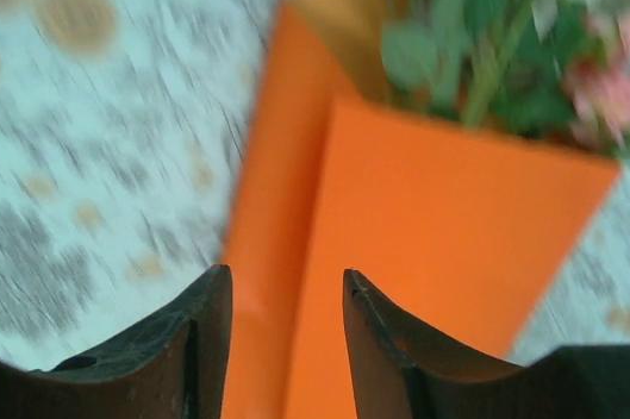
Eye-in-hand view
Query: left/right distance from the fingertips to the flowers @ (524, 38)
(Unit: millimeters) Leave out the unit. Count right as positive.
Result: +151
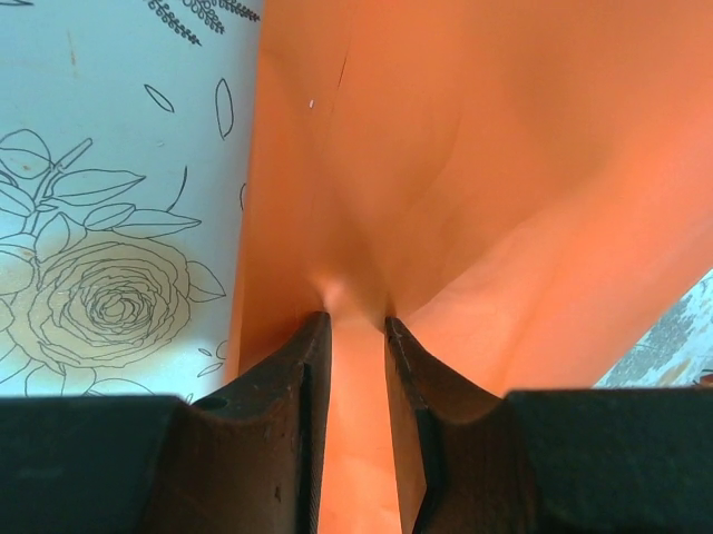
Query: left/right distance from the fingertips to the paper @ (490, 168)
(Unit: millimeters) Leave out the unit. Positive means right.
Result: +44
